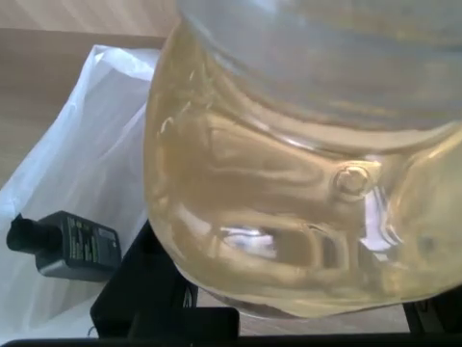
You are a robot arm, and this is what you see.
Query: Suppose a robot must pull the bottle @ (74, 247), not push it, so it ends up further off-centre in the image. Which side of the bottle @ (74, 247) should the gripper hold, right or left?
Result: left
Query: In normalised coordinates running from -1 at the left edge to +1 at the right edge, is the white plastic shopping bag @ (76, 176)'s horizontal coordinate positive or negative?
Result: negative
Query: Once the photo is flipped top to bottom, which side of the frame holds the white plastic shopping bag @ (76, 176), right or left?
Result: left
